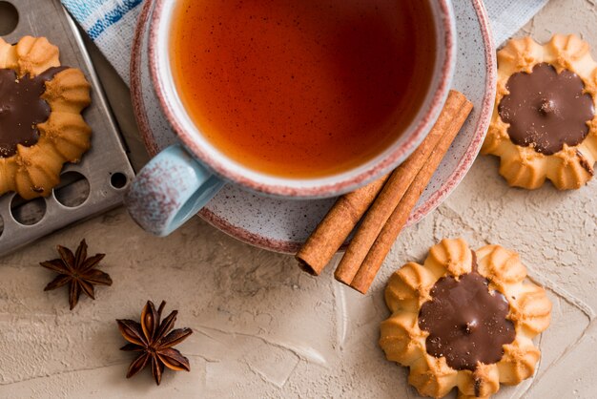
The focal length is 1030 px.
Tell me if the star anise @ (154, 342) would slide into a 1 centimetre opening without touching the sides. (yes/no) Answer: no
The cinnamon stick @ (411, 194) length? Tell me briefly. Answer: Probably 7.7 centimetres.
Jaw opening for the blue mug handle? Tell me briefly. Answer: Just about 2.1 centimetres.
Estimate the true distance between the chocolate glaze @ (466, 321) and the cinnamon stick @ (411, 194). Tell me briefly. Answer: It's about 6.4 centimetres.
Is the blue mug handle nearer the camera than the star anise @ (154, 342), or is it the reverse? Tell me briefly. Answer: The blue mug handle sits closer.
How much jaw opening does the chocolate glaze @ (466, 321) require? Tell me briefly. Answer: That'd be about 3.4 centimetres.
distance the blue mug handle @ (170, 191) and the star anise @ (154, 342)
Tell me briefly. Answer: Roughly 11.7 centimetres.
